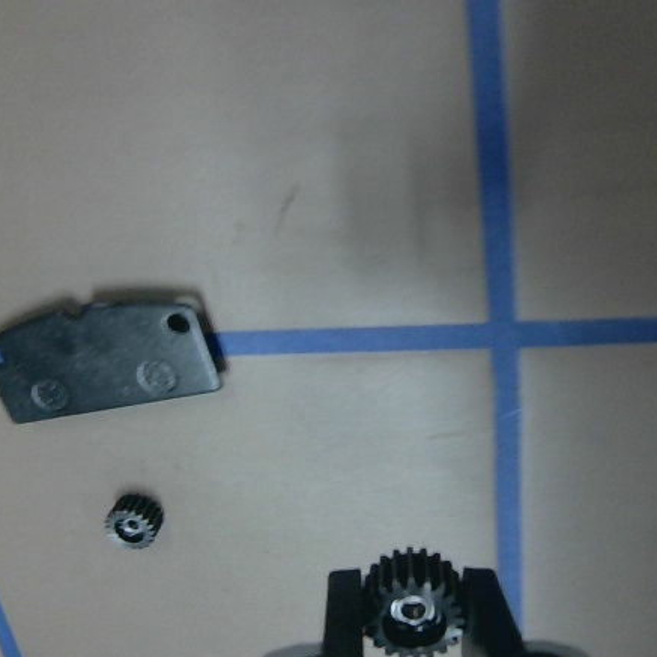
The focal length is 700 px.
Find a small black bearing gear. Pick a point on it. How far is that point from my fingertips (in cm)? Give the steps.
Where the fingertips would meet: pixel (411, 613), depth ≈ 16.0 cm
Small black bearing gear: pixel (134, 522), depth ≈ 29.4 cm
Ahead = object depth − fingertip depth = 29.4 − 16.0 = 13.4 cm
Right of the fingertips ≈ -10.6 cm
Down from the fingertips ≈ 0.9 cm
Distance = √(ahead² + right² + down²) = √(13.4² + (-10.6)² + 0.9²) = 17.1 cm
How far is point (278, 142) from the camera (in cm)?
22.7
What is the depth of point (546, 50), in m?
0.207
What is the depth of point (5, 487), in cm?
30.0
